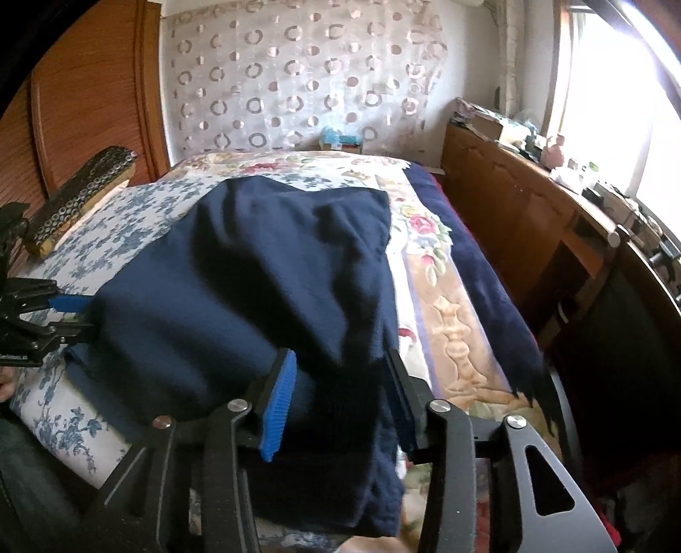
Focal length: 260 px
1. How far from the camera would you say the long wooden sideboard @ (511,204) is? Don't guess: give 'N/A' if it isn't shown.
1.15 m
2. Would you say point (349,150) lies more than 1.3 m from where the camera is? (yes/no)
Yes
